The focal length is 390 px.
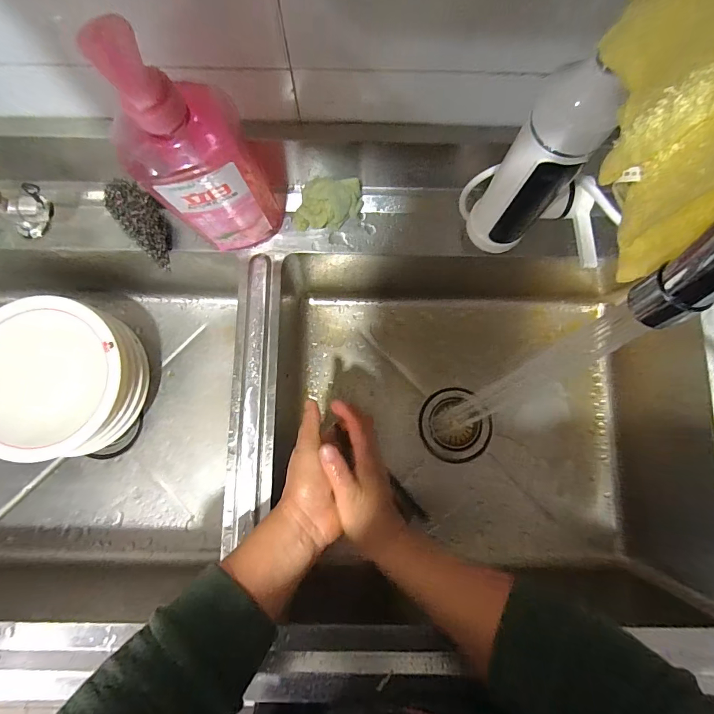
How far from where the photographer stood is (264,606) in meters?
0.333

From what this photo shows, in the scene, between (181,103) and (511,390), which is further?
(511,390)

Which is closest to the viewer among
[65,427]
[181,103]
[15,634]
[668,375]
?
[181,103]

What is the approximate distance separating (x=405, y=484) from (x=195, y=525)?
1.064 feet

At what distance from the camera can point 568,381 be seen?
62.7 cm

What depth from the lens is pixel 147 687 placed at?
0.271 meters

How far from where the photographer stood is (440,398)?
63.2 cm

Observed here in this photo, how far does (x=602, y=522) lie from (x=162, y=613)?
599 millimetres

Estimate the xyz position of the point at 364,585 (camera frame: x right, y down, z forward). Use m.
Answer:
(0.010, 0.308, 0.535)

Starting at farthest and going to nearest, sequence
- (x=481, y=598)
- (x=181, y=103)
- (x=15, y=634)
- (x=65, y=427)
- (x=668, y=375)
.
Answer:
1. (x=65, y=427)
2. (x=668, y=375)
3. (x=15, y=634)
4. (x=481, y=598)
5. (x=181, y=103)

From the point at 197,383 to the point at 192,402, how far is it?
3.0cm

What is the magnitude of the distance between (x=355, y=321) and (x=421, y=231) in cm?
19.1

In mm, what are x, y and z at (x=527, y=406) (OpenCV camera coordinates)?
(274, 79, 632)

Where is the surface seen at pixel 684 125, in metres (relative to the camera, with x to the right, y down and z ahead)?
(0.124, -0.088, 0.147)

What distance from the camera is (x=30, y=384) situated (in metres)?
0.556

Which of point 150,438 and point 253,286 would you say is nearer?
point 253,286

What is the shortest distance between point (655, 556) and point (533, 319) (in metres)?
0.369

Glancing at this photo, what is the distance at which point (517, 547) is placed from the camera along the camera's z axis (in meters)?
0.588

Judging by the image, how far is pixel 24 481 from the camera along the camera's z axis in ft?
1.982

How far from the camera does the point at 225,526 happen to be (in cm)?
42.6

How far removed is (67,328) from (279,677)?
0.532 meters

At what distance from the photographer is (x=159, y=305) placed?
2.086ft
